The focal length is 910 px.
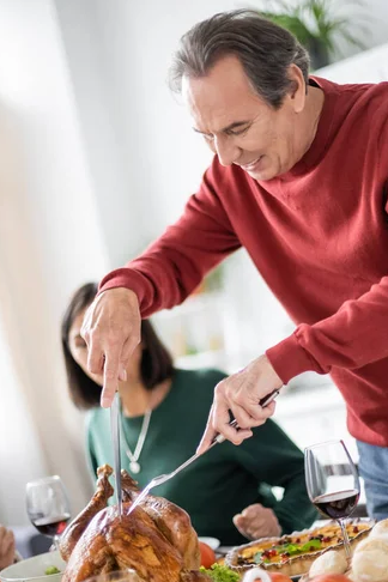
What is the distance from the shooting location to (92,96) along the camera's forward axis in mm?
4672

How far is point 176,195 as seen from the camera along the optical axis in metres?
4.66

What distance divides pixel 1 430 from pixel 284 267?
2532 millimetres

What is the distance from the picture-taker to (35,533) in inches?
110

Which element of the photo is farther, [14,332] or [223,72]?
[14,332]

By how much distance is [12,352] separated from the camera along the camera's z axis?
4.12 metres

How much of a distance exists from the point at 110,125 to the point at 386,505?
3.42 metres

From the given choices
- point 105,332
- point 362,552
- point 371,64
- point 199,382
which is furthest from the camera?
point 371,64

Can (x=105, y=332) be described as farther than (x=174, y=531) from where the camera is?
Yes

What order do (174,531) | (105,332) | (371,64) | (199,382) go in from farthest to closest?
(371,64) → (199,382) → (105,332) → (174,531)

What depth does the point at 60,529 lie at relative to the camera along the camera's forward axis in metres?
1.82

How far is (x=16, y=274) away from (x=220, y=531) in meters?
2.45

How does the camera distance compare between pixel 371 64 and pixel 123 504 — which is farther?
pixel 371 64

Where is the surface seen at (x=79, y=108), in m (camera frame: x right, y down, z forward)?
(-0.57, -0.91, 4.53)

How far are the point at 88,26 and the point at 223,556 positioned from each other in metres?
3.62

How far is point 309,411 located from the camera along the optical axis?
12.3 feet

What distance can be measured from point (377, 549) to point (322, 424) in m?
2.69

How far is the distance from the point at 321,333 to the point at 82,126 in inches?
134

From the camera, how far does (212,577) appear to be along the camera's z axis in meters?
1.34

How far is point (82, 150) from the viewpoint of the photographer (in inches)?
171

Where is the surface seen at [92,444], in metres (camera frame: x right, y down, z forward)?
(-0.30, 0.45, 2.65)

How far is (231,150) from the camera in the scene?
1517 millimetres

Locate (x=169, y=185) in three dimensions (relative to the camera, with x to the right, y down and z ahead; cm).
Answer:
(-13, -55, 470)
